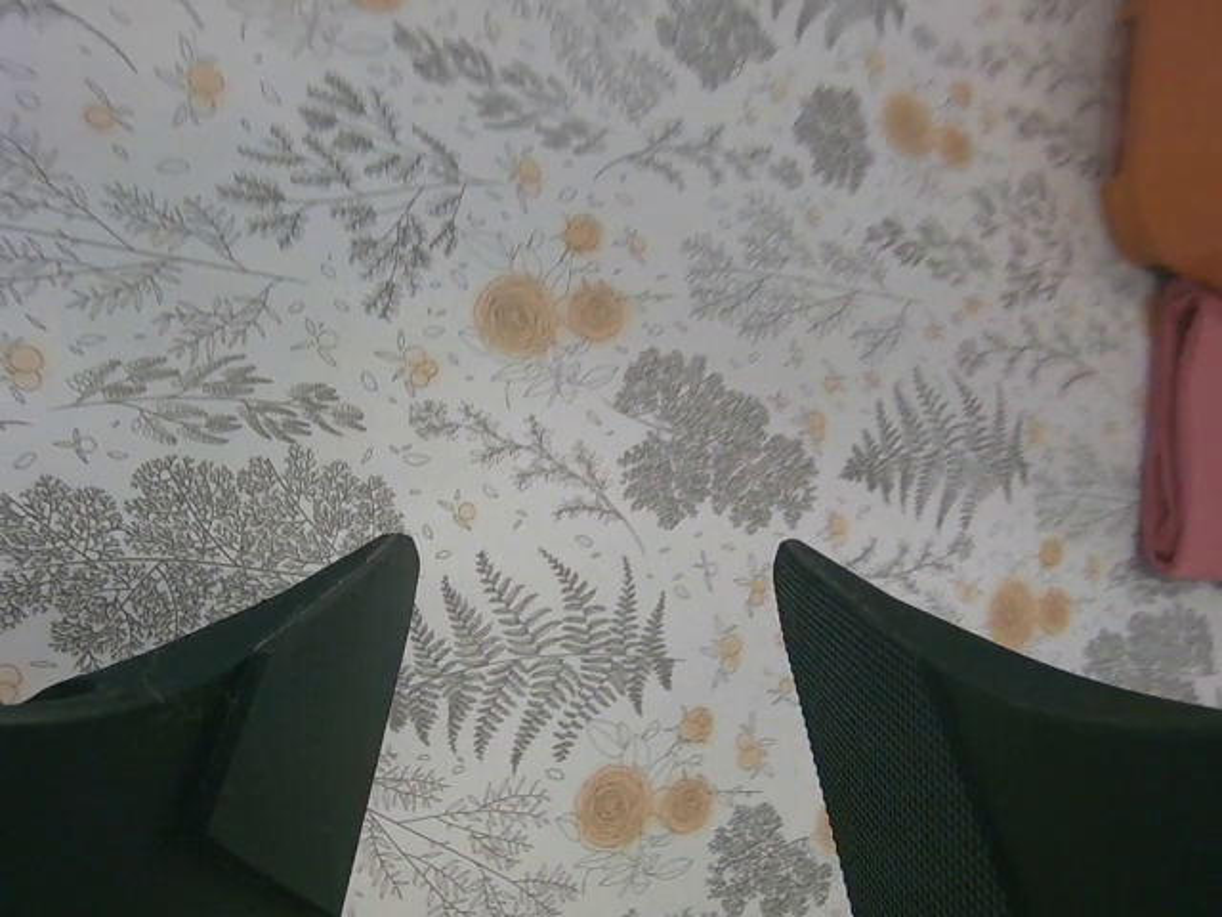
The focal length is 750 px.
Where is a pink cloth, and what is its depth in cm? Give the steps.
Position in the image: (1180, 482)
Opposite edges: (1180, 279), (1180, 577)
Apparent size = 577 - 279 = 298 px
True size ≈ 21.4 cm
Depth = focal length · true size / apparent size = 750 · 21.4 / 298 = 53.9 cm
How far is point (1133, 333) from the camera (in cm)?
53.8
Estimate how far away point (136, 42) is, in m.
0.290
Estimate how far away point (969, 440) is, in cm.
46.5
